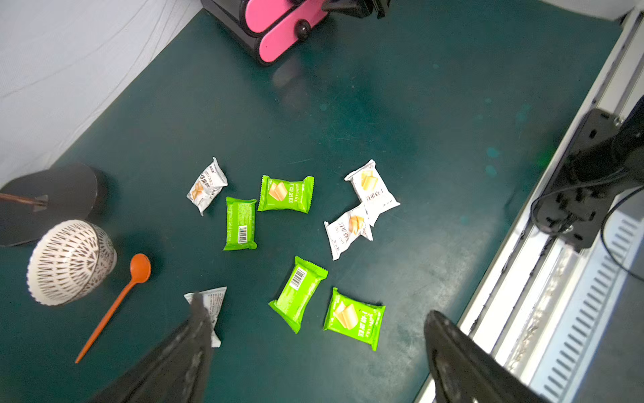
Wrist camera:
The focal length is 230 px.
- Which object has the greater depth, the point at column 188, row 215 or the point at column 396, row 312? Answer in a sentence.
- The more distant is the point at column 188, row 215.
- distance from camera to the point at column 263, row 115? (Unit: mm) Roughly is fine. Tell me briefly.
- Close to 413 mm.
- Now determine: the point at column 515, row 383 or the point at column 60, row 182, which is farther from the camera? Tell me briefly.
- Looks like the point at column 60, row 182.
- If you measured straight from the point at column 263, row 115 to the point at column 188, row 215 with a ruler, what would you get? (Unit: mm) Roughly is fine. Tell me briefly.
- Just about 209 mm.
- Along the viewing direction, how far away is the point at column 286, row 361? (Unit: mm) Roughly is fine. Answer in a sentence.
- The camera is 309 mm from the point at column 286, row 361.
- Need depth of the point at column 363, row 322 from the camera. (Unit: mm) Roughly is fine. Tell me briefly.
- Close to 296 mm.
